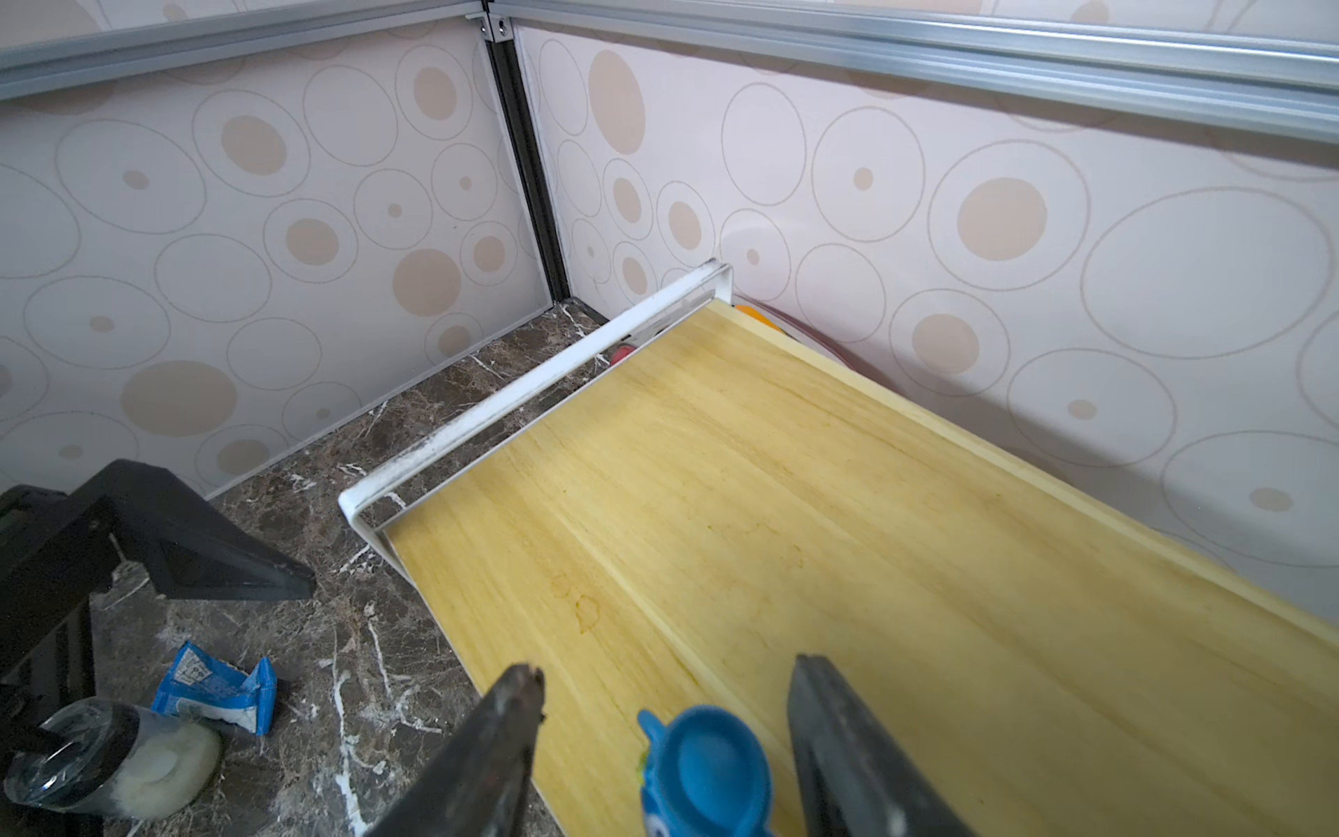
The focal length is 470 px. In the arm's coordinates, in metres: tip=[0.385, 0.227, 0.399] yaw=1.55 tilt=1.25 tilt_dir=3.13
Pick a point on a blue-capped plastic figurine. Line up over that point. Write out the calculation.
Blue-capped plastic figurine: pixel (706, 771)
Spot straight below the gripper: (671, 693)
Offset right in the picture ~ 0.006 m
Offset up in the picture ~ -0.013 m
Picture right, in the arm's axes = (cos(yaw), sin(yaw)) = (cos(1.55), sin(1.55)) = (0.021, 1.000)
Picture up, in the arm's axes = (-sin(yaw), cos(yaw)) = (-1.000, 0.021)
Move = offset right * picture right + offset up * picture up = 0.006 * (0.021, 1.000) + (-0.013) * (-1.000, 0.021) = (0.013, 0.006) m
Target = tip + move = (0.385, 0.227) + (0.013, 0.006) = (0.398, 0.233) m
Length of the move = sqrt(0.013**2 + 0.006**2) = 0.014 m
Lined up to begin with (within 0.02 m)? 0.014 < 0.02, so yes
